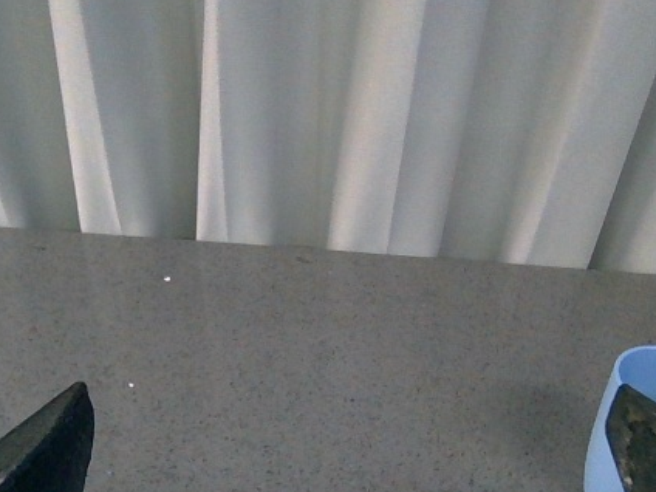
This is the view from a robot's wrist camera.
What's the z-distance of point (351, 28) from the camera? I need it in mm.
575 millimetres

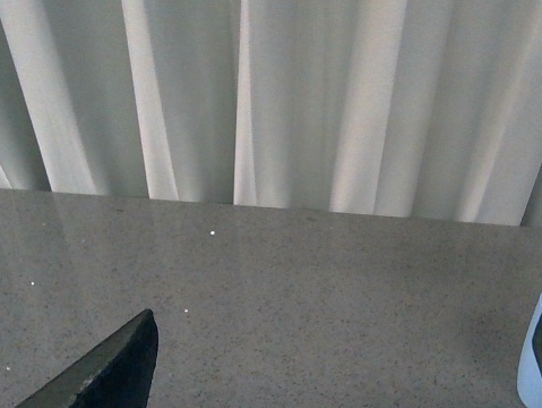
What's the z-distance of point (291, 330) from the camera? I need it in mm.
459 millimetres

